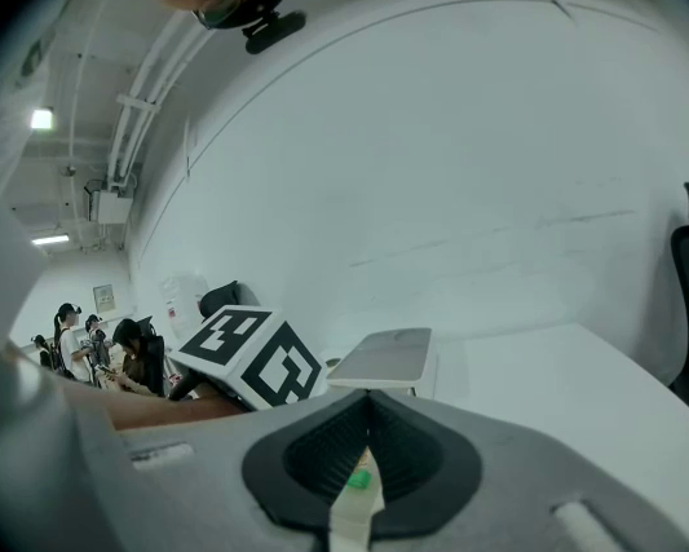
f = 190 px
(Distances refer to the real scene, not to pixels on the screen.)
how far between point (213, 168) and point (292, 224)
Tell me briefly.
I get 84.3 cm.
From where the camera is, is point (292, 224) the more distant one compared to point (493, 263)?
Yes.
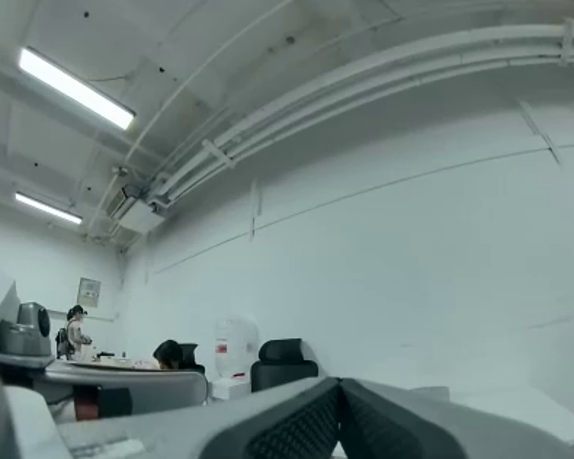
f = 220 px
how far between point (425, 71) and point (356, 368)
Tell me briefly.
I get 205.7 cm.
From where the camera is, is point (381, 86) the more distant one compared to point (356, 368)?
Yes.
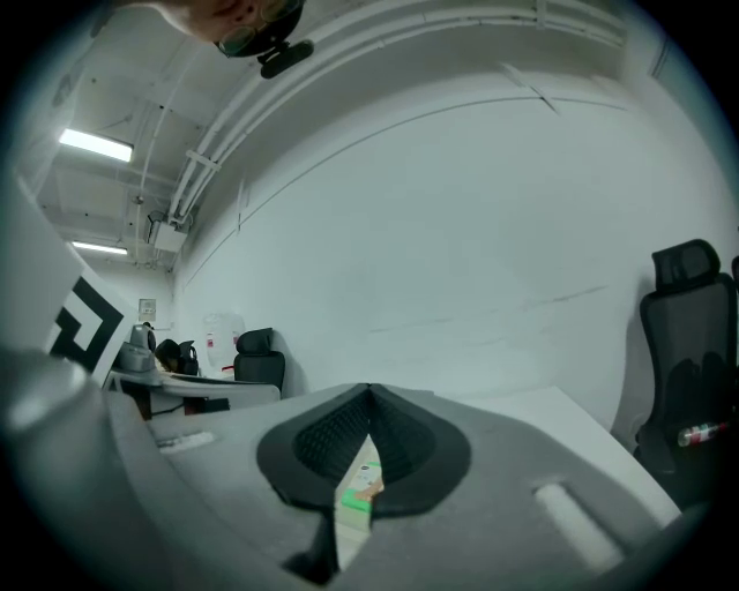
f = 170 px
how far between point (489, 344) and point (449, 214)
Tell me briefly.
I get 53.2 cm.
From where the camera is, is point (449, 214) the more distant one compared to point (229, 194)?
No.
